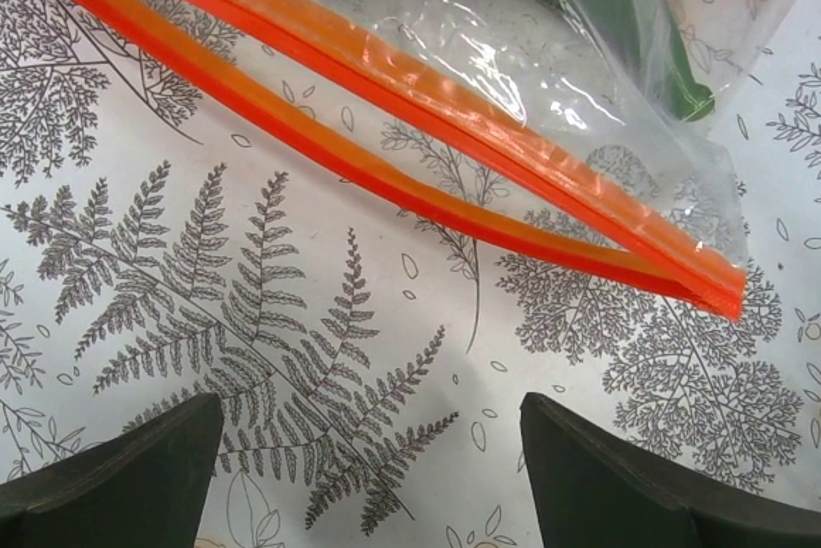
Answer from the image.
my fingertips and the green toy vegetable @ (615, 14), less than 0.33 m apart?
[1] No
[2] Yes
2
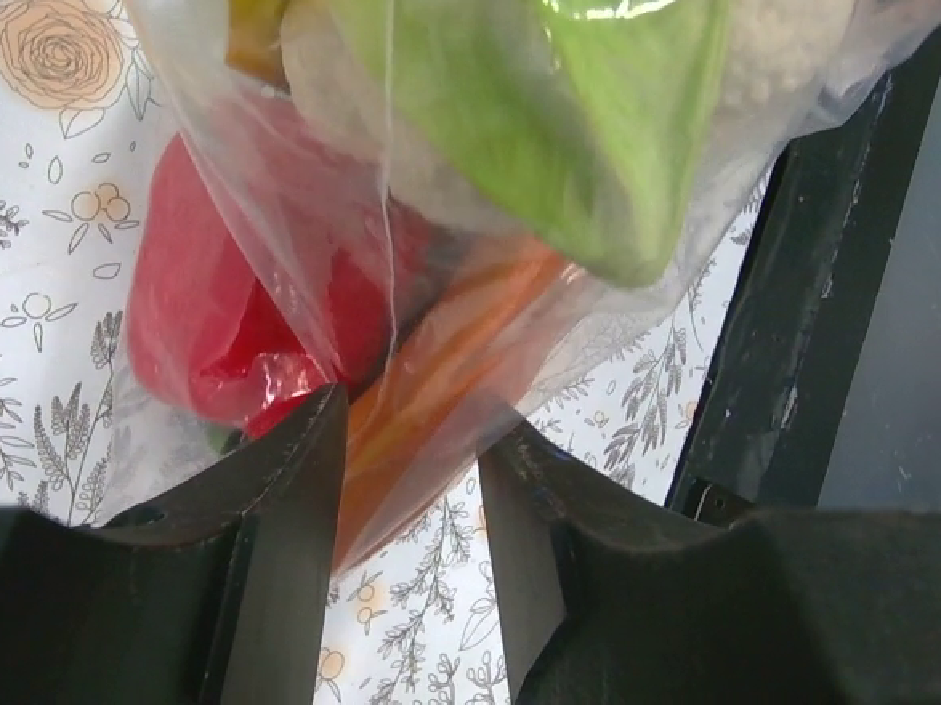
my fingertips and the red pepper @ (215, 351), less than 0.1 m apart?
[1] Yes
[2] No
1
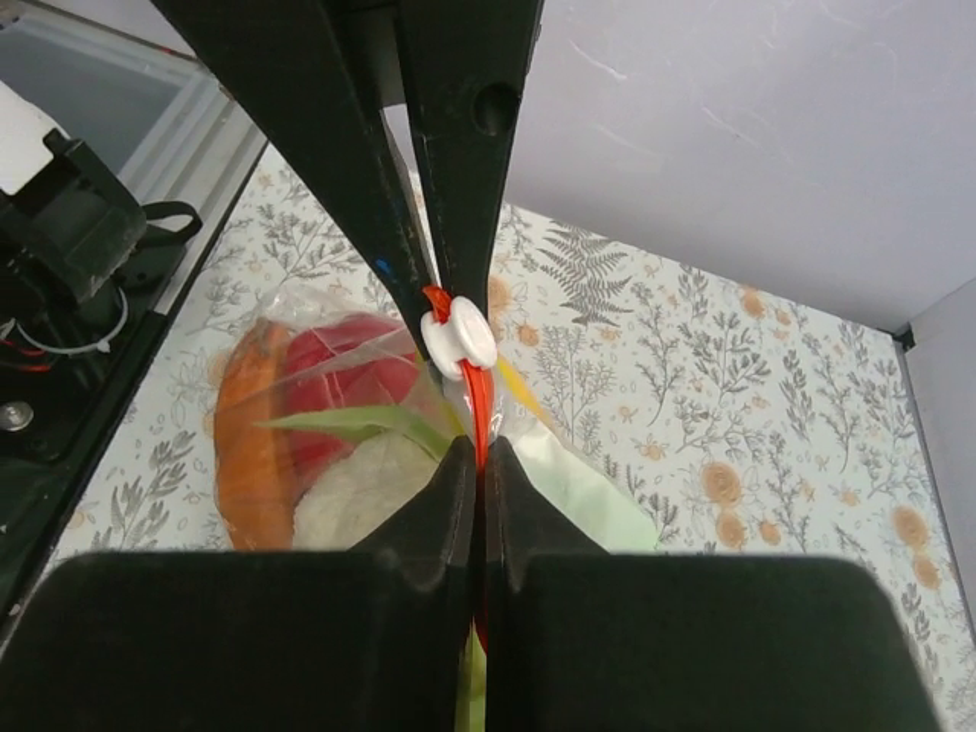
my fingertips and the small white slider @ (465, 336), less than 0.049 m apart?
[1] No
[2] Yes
2
